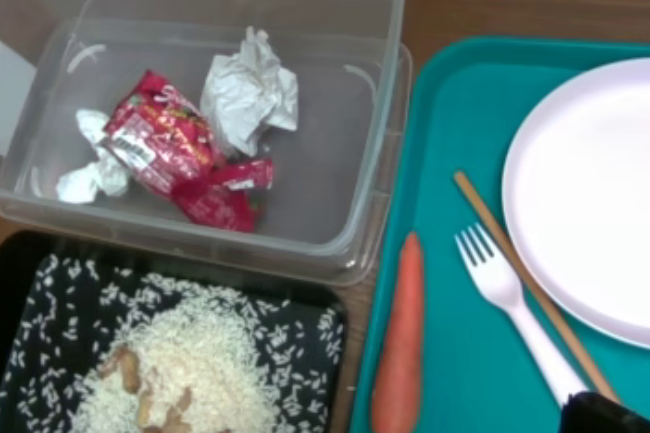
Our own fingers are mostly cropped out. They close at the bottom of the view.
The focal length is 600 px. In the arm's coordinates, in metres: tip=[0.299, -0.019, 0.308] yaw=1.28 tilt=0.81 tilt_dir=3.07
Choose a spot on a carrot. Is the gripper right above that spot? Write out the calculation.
Carrot: at (402, 358)
Spot straight below the gripper: (379, 411)
Error right in the image ≈ 0.015 m
Error up in the image ≈ 0.031 m
Image right, in the arm's axes = (cos(yaw), sin(yaw)) = (cos(1.28), sin(1.28)) = (0.287, 0.958)
Image up, in the arm's axes = (-sin(yaw), cos(yaw)) = (-0.958, 0.287)
Move = error right * image right + error up * image up = 0.015 * (0.287, 0.958) + 0.031 * (-0.958, 0.287) = (-0.025, 0.023) m
New position = tip + move = (0.299, -0.019) + (-0.025, 0.023) = (0.274, 0.004) m
Distance to move = sqrt((-0.025)^2 + 0.023^2) = 0.034 m
Lined up (within 0.02 m)? 0.034 >= 0.02, so no
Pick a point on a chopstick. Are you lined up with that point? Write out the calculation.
Chopstick: at (541, 296)
Spot straight below the gripper: (379, 411)
Error right in the image ≈ 0.102 m
Error up in the image ≈ 0.068 m
Image right, in the arm's axes = (cos(yaw), sin(yaw)) = (cos(1.28), sin(1.28)) = (0.287, 0.958)
Image up, in the arm's axes = (-sin(yaw), cos(yaw)) = (-0.958, 0.287)
Move = error right * image right + error up * image up = 0.102 * (0.287, 0.958) + 0.068 * (-0.958, 0.287) = (-0.036, 0.117) m
New position = tip + move = (0.299, -0.019) + (-0.036, 0.117) = (0.263, 0.098) m
Distance to move = sqrt((-0.036)^2 + 0.117^2) = 0.122 m
Lined up (within 0.02 m)? 0.122 >= 0.02, so no
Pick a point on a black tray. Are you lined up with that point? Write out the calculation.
Black tray: at (23, 250)
Spot straight below the gripper: (379, 411)
Error right in the image ≈ -0.266 m
Error up in the image ≈ 0.115 m
Image right, in the arm's axes = (cos(yaw), sin(yaw)) = (cos(1.28), sin(1.28)) = (0.287, 0.958)
Image up, in the arm's axes = (-sin(yaw), cos(yaw)) = (-0.958, 0.287)
Move = error right * image right + error up * image up = -0.266 * (0.287, 0.958) + 0.115 * (-0.958, 0.287) = (-0.187, -0.222) m
New position = tip + move = (0.299, -0.019) + (-0.187, -0.222) = (0.112, -0.241) m
Distance to move = sqrt((-0.187)^2 + (-0.222)^2) = 0.290 m
Lined up (within 0.02 m)? 0.290 >= 0.02, so no
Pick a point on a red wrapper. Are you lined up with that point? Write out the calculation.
Red wrapper: at (158, 139)
Spot straight below the gripper: (379, 411)
Error right in the image ≈ -0.147 m
Error up in the image ≈ 0.184 m
Image right, in the arm's axes = (cos(yaw), sin(yaw)) = (cos(1.28), sin(1.28)) = (0.287, 0.958)
Image up, in the arm's axes = (-sin(yaw), cos(yaw)) = (-0.958, 0.287)
Move = error right * image right + error up * image up = -0.147 * (0.287, 0.958) + 0.184 * (-0.958, 0.287) = (-0.218, -0.088) m
New position = tip + move = (0.299, -0.019) + (-0.218, -0.088) = (0.081, -0.107) m
Distance to move = sqrt((-0.218)^2 + (-0.088)^2) = 0.235 m
Lined up (within 0.02 m)? 0.235 >= 0.02, so no
